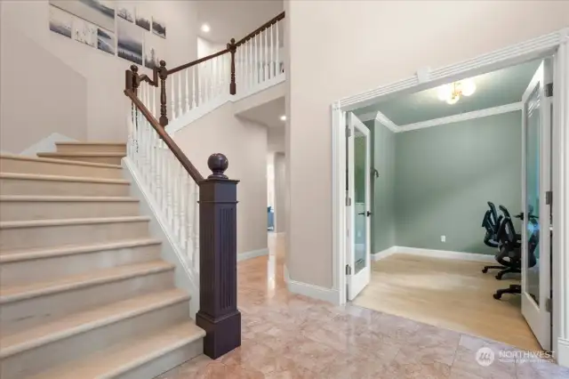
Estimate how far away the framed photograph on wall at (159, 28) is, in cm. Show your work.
Edge pixels: (152, 17), (165, 38)
Actual span ≈ 42.0 cm
Span in the image = √((165 - 152)² + (38 - 17)²) = 25 px
Focal length ≈ 280 px
Distance from the camera = focal length · actual span / span in the image = 280 · 42.0 / 25 = 470.4 cm
